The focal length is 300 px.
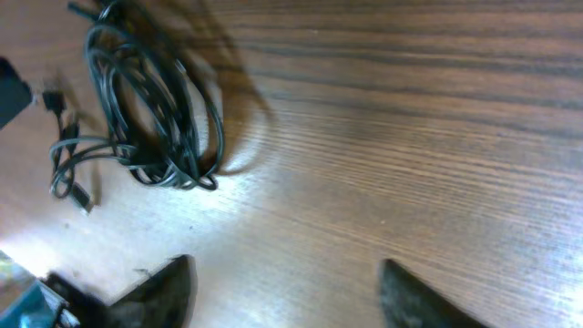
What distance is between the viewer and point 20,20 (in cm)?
25.3

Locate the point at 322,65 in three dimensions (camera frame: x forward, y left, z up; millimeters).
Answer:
(131, -15, 43)

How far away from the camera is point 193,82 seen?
6.72 inches

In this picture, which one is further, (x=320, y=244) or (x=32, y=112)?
(x=32, y=112)

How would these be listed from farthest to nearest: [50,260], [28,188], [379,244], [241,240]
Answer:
[50,260], [28,188], [241,240], [379,244]

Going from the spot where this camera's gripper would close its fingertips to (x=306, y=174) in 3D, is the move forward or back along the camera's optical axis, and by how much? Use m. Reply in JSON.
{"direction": "forward", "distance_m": 0.061}

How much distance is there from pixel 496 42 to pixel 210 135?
0.479 feet

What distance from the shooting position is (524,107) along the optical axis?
3.92 inches

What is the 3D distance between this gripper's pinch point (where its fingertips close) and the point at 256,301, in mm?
144

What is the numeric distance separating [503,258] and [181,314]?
0.124 m

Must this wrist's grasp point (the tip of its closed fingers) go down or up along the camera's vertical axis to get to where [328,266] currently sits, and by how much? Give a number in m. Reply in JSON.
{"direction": "down", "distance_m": 0.025}

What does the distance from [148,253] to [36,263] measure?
41.4 cm

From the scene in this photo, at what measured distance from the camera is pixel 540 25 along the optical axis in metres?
0.091

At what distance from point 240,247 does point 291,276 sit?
0.136 feet

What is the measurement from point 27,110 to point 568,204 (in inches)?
17.24

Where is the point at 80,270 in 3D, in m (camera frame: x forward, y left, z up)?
(0.411, 0.292, -0.150)

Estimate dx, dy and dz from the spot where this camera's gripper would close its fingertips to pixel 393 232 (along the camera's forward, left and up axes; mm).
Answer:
(47, -50, 1)

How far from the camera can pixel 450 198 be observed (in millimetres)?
123

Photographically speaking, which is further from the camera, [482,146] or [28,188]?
[28,188]

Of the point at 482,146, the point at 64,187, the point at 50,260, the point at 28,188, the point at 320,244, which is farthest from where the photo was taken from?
the point at 50,260

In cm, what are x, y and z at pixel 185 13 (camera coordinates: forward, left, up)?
(15.9, 5.6, 8.1)

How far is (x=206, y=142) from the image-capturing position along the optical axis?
0.612 feet

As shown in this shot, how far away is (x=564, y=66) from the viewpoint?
0.091 metres

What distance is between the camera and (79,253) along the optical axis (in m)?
0.388

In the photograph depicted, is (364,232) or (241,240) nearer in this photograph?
(364,232)

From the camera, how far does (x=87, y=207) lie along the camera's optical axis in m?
0.316
